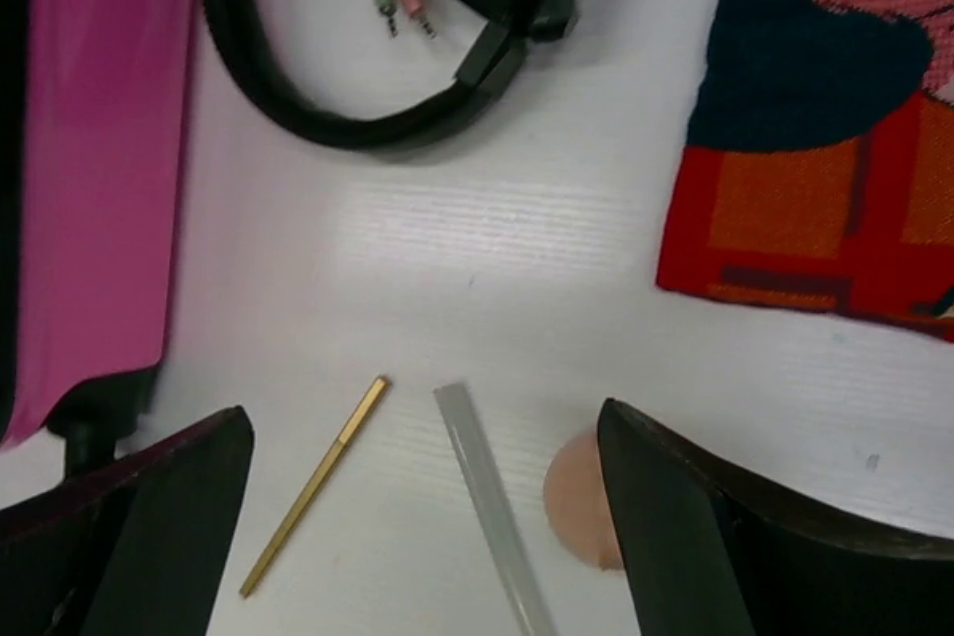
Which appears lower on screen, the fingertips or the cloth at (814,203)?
The fingertips.
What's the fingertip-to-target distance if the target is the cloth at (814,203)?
161 mm.
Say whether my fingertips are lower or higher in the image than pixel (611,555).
Higher.
